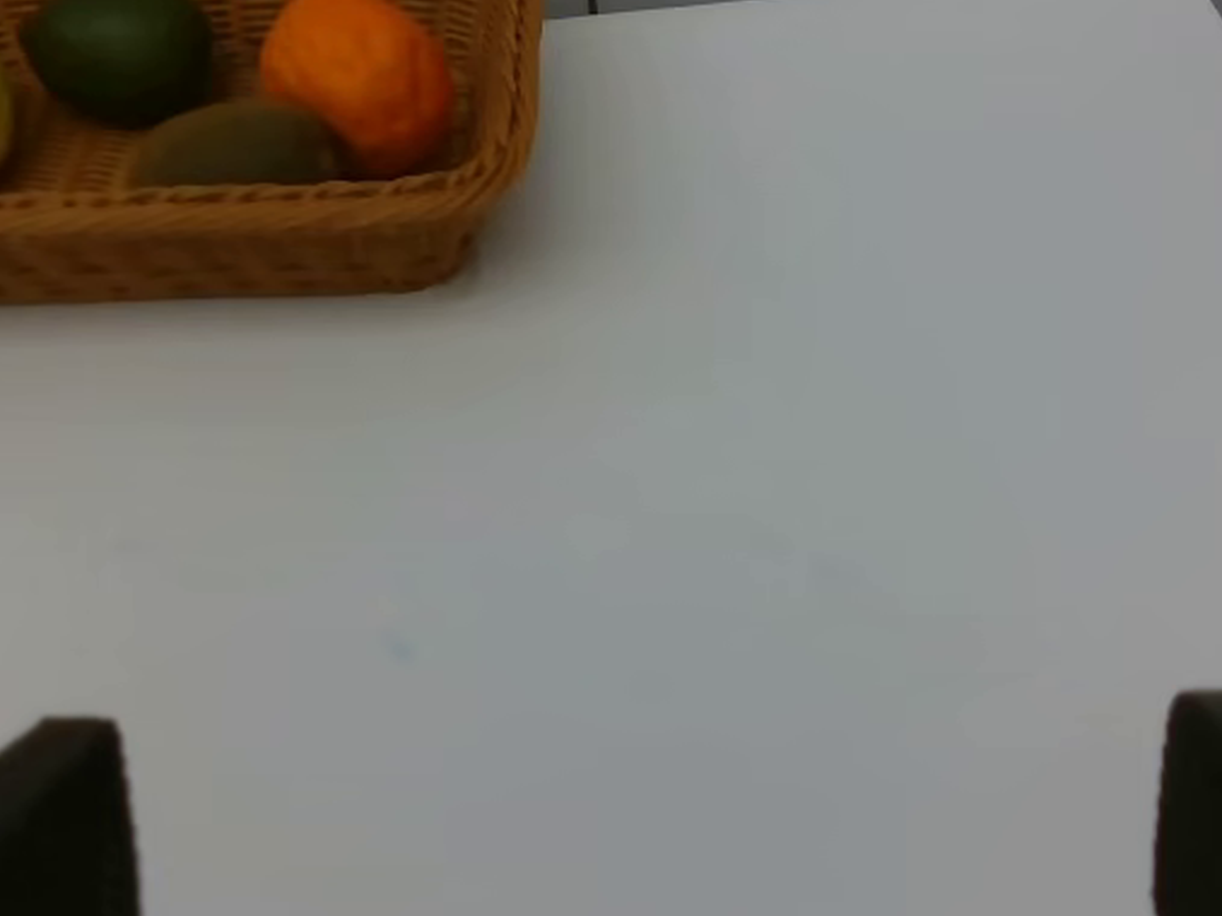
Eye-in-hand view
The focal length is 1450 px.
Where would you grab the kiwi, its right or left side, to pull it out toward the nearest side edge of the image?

Left

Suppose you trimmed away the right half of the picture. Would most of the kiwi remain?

Yes

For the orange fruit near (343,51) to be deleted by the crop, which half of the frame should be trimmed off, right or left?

Left

